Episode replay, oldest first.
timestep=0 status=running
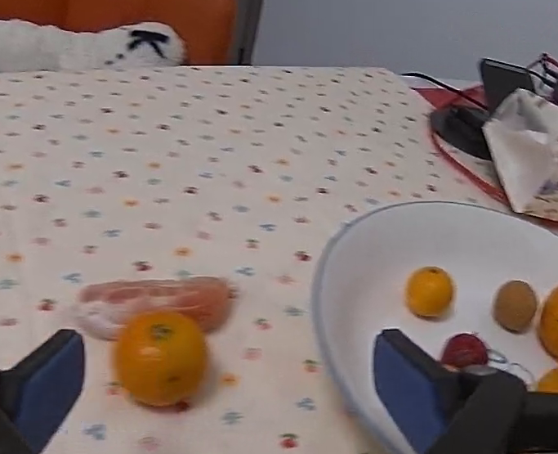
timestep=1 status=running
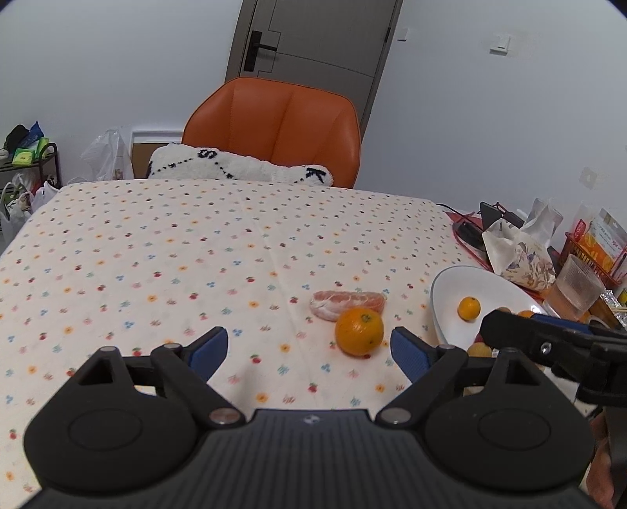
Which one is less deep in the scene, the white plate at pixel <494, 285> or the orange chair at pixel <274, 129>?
The white plate
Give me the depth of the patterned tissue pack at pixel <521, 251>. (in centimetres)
~34.6 cm
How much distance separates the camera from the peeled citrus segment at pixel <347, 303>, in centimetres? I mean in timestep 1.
~24.3 cm
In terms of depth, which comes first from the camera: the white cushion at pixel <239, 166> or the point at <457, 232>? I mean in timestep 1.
The point at <457, 232>
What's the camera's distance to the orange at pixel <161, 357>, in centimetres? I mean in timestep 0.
~22.2 cm
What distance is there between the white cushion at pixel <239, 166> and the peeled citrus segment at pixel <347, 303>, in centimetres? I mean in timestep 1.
~53.9 cm
